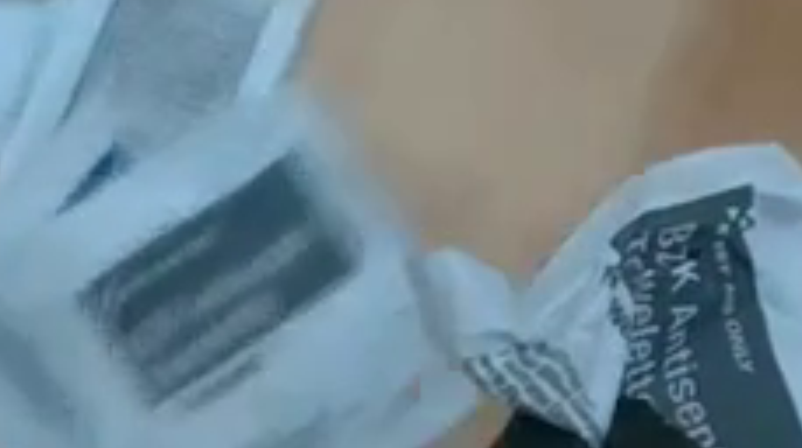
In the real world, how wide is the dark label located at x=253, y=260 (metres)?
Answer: 0.020 metres
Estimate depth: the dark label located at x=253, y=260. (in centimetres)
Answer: 16.4 centimetres
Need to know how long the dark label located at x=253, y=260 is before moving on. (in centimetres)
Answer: 3.5 centimetres
